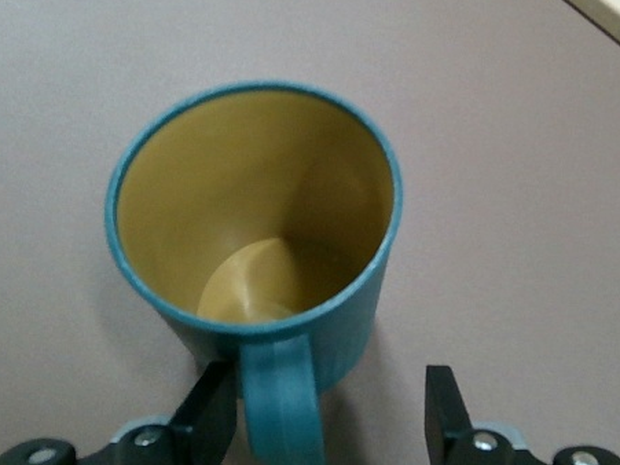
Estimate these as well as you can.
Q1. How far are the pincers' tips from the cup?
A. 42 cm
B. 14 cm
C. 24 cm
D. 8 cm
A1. D

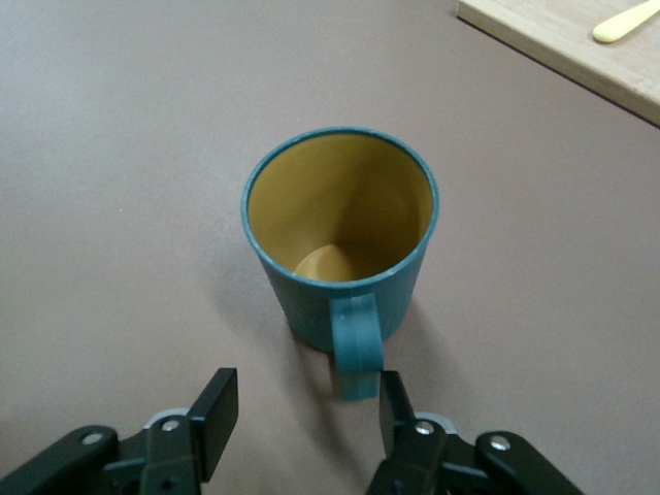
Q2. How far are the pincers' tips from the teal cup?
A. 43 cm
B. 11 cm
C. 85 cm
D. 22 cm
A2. B

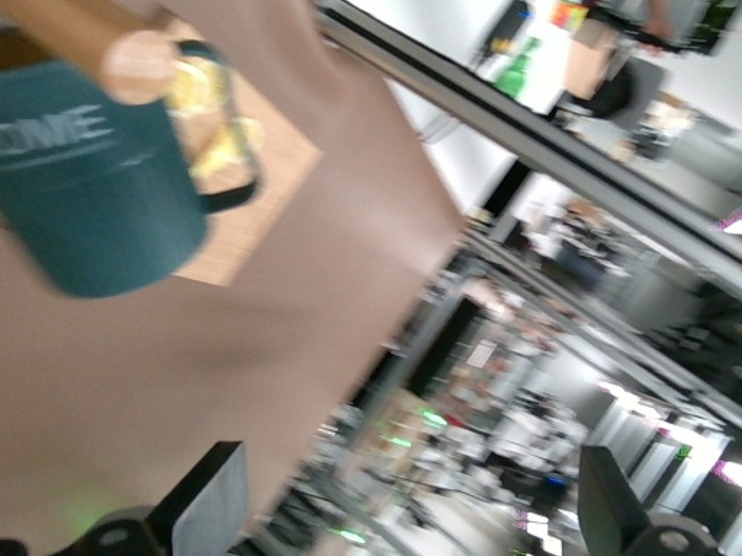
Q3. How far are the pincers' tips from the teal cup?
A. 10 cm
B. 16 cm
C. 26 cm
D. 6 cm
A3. B

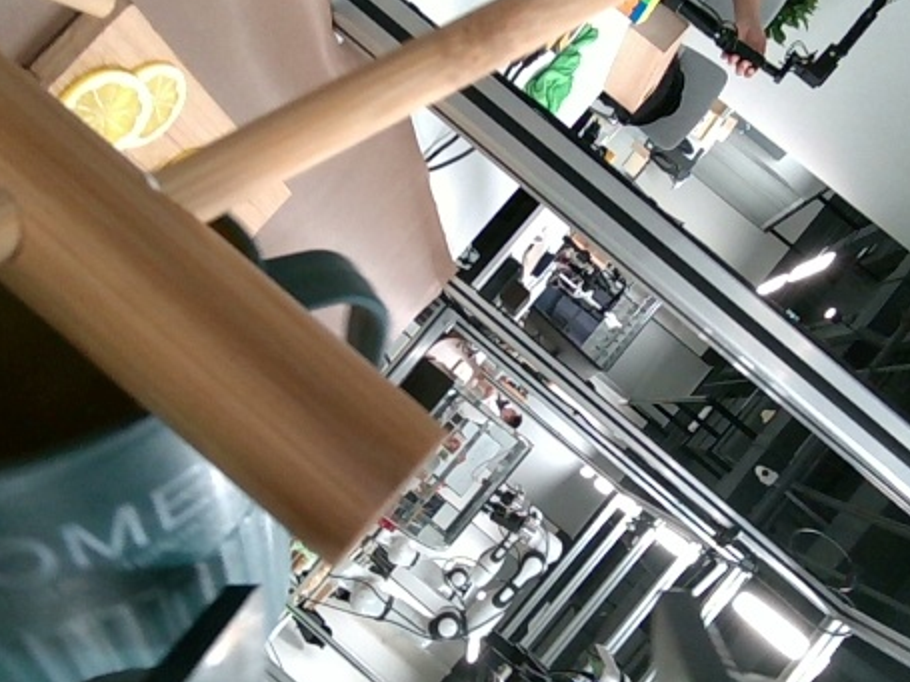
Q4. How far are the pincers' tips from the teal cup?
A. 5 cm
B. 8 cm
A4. B

